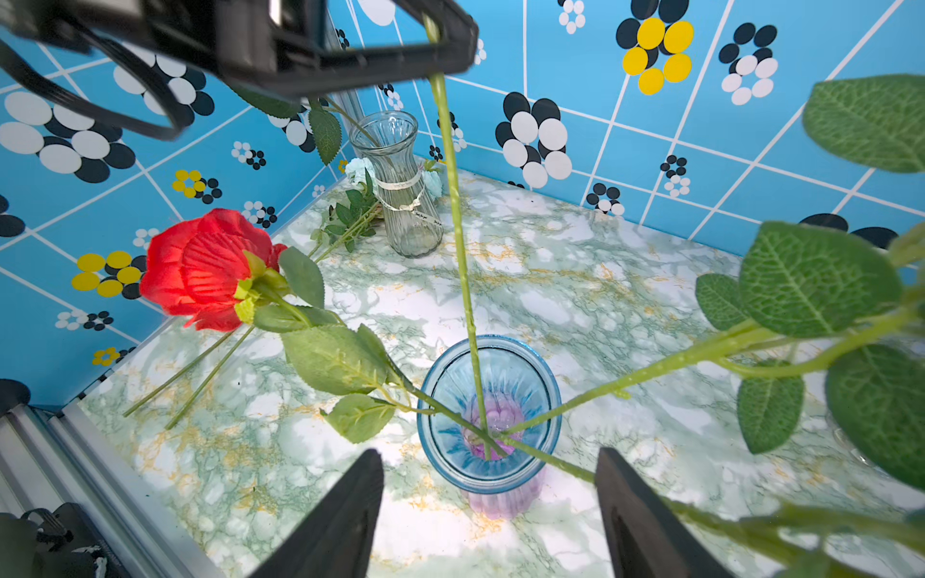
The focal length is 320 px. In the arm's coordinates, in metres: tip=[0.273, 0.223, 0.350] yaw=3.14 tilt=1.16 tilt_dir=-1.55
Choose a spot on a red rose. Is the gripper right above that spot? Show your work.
Red rose: pixel (197, 261)
Spot straight below the gripper: (493, 544)
Offset right in the picture ≈ -0.165 m
Offset up in the picture ≈ 0.104 m
Picture right, in the arm's axes = (cos(yaw), sin(yaw)) = (cos(3.14), sin(3.14)) = (-1.000, 0.002)
Picture up, in the arm's axes = (-sin(yaw), cos(yaw)) = (-0.002, -1.000)
Move = offset right × picture right + offset up × picture up = -0.165 × (-1.000, 0.002) + 0.104 × (-0.002, -1.000) = (0.165, -0.104) m
Target = tip + move = (0.273, 0.223) + (0.165, -0.104) = (0.438, 0.119) m
Distance to move = √(0.165² + (-0.104)²) = 0.195 m
Lined up (within 0.02 m)? 0.195 ≥ 0.02, so no
